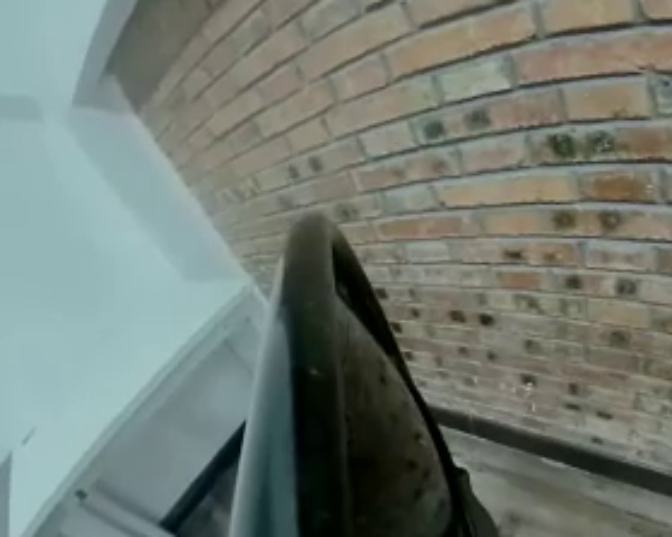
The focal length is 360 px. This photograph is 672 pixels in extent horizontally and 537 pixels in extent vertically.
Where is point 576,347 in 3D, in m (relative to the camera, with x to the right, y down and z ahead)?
(0.478, 0.130, 0.633)

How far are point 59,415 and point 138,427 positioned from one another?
15.88 inches

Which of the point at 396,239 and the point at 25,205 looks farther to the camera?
the point at 25,205

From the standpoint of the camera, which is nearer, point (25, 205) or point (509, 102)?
point (509, 102)

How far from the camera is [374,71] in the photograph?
60.0 cm

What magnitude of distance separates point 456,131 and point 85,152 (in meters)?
1.033

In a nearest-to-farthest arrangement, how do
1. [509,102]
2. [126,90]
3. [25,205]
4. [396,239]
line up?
[509,102] < [396,239] < [25,205] < [126,90]

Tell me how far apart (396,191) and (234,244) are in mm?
700

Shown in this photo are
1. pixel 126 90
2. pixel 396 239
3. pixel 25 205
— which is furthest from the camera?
pixel 126 90

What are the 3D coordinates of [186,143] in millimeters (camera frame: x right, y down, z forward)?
(-419, -375, 1038)

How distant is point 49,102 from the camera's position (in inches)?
37.28

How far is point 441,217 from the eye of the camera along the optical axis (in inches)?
27.05

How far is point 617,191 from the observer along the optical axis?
458 mm

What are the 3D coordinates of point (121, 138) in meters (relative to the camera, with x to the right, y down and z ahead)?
(-0.650, -0.437, 1.075)

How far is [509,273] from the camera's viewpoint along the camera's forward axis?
0.656 m

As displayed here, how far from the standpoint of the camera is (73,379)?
948mm

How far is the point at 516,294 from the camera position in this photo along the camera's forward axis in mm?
670

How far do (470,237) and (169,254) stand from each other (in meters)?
0.934

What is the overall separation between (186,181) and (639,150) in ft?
3.783

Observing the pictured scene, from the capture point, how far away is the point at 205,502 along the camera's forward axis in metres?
1.235

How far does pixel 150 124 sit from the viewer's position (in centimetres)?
107.8

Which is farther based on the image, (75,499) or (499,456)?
(499,456)

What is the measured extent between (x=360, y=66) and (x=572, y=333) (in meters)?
0.605
